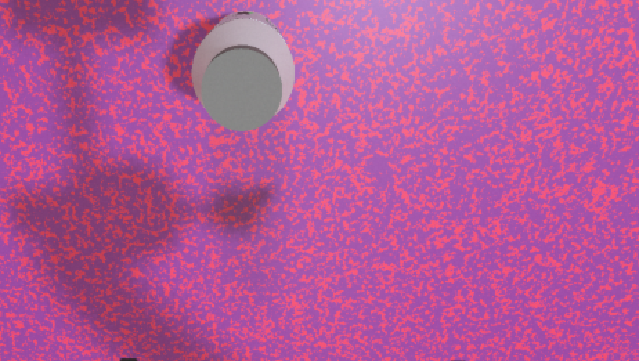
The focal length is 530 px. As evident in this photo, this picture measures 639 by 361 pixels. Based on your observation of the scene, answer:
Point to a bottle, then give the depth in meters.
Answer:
(244, 71), 0.193 meters

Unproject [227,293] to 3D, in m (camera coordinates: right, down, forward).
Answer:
(-0.065, 0.080, 0.361)

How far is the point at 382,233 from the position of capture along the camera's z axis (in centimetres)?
35.9

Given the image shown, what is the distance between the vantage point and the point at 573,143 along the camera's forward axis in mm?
353

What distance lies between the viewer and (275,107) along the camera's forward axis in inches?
7.84

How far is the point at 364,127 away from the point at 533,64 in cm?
10.1

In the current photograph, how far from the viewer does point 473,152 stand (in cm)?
34.7

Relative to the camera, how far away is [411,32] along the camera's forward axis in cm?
31.7

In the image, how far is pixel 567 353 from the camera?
1.346ft

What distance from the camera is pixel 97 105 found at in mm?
307

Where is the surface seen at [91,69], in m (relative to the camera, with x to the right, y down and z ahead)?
(-0.133, -0.065, 0.300)

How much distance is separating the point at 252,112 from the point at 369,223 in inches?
6.90

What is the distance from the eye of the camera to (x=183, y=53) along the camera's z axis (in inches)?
11.97
